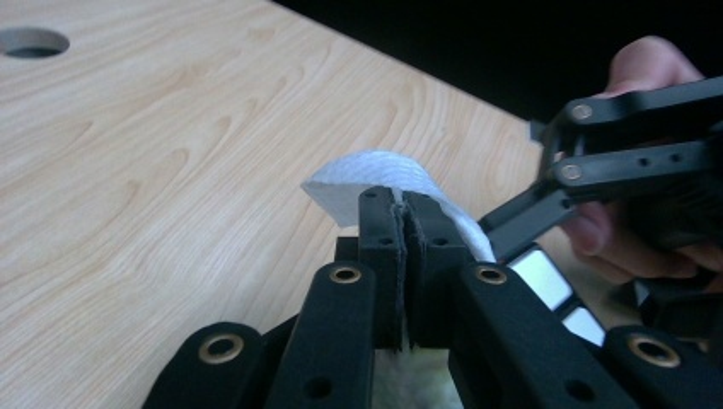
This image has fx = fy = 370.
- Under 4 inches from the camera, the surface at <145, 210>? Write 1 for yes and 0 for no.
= 0
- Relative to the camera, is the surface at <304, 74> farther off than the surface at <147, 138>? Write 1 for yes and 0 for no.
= 1
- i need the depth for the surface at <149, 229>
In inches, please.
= 8
